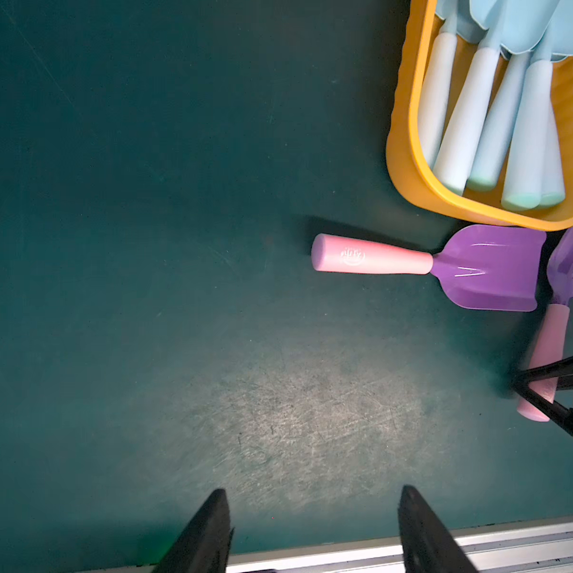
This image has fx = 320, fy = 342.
If the image were flipped so that left becomes right, which side of the pink handle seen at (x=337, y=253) would the shovel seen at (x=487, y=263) be on, right or left?
A) left
B) right
Answer: A
Which side edge of the image is the shovel not nearer to than the pink handle, right or left?
A) left
B) right
Answer: A
